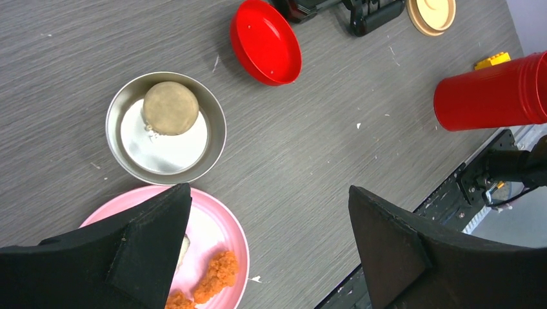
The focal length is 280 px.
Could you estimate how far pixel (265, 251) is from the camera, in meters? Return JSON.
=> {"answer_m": 0.385}
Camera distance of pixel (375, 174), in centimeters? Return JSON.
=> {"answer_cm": 46.4}
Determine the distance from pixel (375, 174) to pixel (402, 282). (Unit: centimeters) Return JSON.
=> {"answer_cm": 39.8}
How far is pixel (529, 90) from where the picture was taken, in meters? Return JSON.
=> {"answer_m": 0.392}
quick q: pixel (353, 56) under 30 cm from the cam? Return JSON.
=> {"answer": false}
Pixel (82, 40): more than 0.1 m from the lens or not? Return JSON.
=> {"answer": true}
